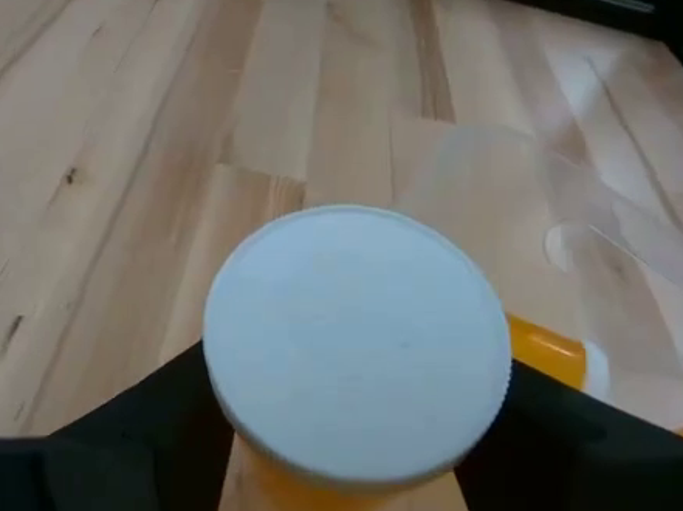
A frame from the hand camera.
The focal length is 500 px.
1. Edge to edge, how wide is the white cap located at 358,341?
4.5 cm
